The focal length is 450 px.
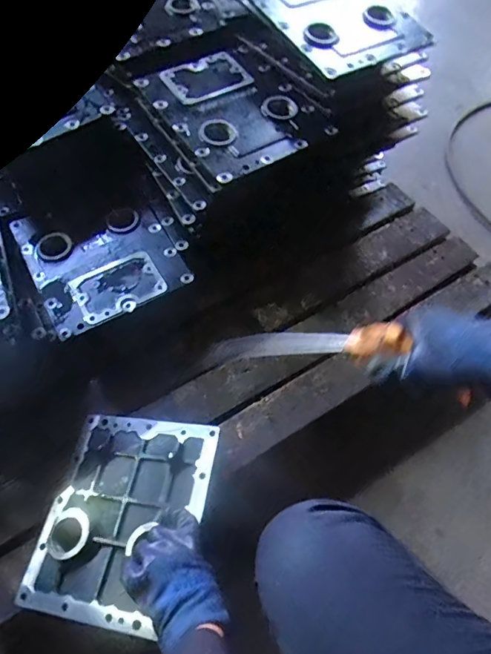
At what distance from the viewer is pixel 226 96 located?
71.1 centimetres

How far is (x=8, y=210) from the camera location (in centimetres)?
73.6

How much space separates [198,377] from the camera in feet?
2.363

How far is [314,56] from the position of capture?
0.661 metres

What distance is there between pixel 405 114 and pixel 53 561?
0.891 meters

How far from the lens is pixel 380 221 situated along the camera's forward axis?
3.075 feet

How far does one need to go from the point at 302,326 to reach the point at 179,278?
0.759ft

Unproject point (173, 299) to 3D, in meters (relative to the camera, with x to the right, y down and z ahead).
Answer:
(-0.132, -0.050, 0.839)

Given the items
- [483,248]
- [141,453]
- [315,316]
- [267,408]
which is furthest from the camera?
[483,248]

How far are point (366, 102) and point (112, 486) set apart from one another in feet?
2.447

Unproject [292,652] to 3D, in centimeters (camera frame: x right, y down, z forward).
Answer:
(3.7, 25.7, 35.9)

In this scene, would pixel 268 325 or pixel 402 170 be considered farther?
pixel 402 170

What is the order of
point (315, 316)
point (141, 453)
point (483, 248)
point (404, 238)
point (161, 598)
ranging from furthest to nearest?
point (483, 248) → point (404, 238) → point (315, 316) → point (141, 453) → point (161, 598)

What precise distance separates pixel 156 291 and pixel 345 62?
43.5 centimetres

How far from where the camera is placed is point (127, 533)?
22.55 inches

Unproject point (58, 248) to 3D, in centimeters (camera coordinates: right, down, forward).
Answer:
(-29.8, -12.5, 72.2)

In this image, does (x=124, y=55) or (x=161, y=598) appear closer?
(x=161, y=598)

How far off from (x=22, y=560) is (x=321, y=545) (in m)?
0.452

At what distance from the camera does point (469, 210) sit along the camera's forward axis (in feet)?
3.790

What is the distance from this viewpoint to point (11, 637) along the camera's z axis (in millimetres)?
684

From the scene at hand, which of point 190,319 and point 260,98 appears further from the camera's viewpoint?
point 190,319

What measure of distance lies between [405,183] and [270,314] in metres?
0.695

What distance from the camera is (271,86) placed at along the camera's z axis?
2.436ft
